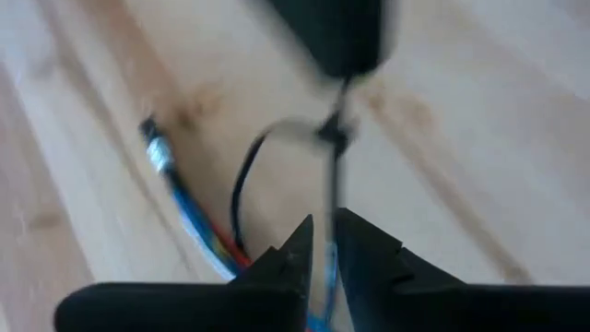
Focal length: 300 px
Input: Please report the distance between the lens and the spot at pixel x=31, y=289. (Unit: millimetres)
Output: 148 millimetres
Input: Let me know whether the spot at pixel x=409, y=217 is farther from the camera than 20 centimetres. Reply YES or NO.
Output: NO
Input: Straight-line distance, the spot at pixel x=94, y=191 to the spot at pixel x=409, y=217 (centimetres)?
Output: 17.0 centimetres
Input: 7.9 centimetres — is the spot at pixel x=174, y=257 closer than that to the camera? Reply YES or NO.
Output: NO
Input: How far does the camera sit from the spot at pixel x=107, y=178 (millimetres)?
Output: 165 millimetres
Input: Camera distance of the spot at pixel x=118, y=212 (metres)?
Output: 0.158 metres
